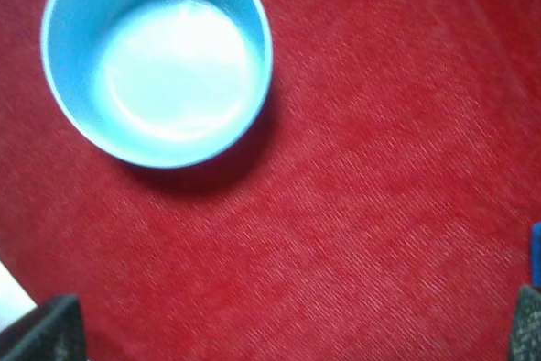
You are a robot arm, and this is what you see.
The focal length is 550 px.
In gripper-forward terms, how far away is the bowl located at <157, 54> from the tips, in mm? About 233 millimetres
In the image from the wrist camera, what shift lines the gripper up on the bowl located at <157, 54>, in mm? 74 millimetres left, then 24 millimetres up
